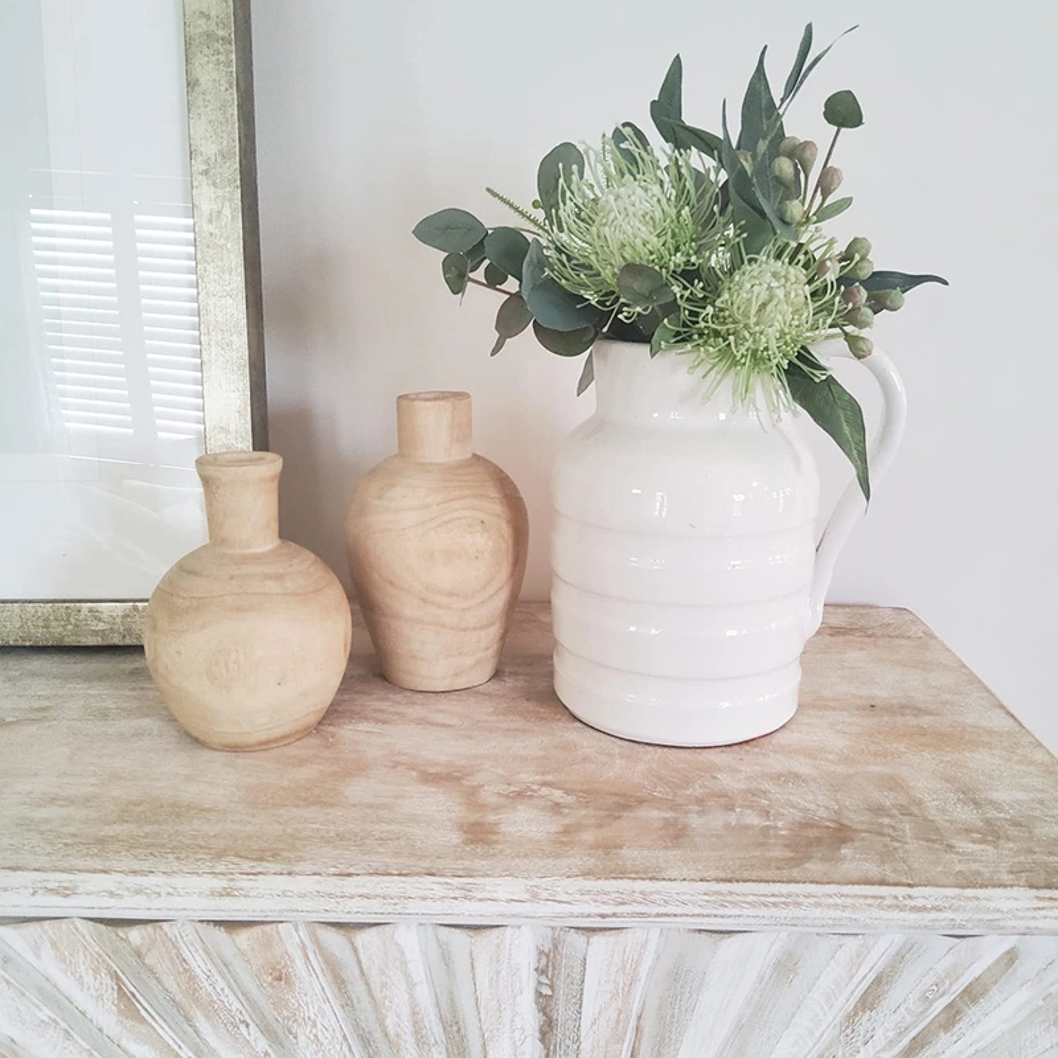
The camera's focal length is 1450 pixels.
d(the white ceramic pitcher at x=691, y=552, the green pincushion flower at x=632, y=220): 19.4 cm
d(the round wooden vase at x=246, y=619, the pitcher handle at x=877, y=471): 38.3 cm
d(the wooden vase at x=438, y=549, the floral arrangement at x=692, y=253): 24.3 cm
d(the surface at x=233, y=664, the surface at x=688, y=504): 27.7 cm
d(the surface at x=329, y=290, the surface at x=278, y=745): 37.3 cm
